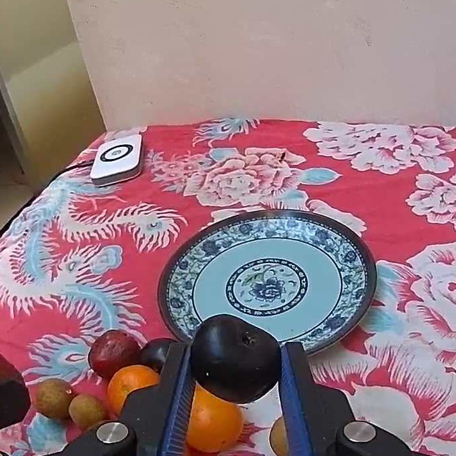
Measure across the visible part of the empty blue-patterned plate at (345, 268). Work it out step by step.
Physical span ≈ 14.9 cm
Opposite edges: (164, 268), (375, 290)
Apparent span = sqrt((375 - 164)^2 + (290 - 268)^2) = 212 px
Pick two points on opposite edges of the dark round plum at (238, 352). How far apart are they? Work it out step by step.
Physical span ≈ 2.3 cm
Opposite edges: (217, 397), (252, 326)
Apparent span = sqrt((252 - 217)^2 + (397 - 326)^2) = 79 px
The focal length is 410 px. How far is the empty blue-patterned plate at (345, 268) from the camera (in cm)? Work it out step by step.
Depth = focal length * physical span / apparent span = 410 * 14.9 / 212 = 28.8 cm
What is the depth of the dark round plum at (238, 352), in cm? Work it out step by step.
Depth = focal length * physical span / apparent span = 410 * 2.3 / 79 = 11.9 cm
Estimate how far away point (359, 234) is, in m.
0.315
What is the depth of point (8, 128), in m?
1.381
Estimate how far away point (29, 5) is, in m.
1.281
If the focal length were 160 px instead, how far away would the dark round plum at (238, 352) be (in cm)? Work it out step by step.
Depth = focal length * physical span / apparent span = 160 * 2.3 / 79 = 4.7 cm
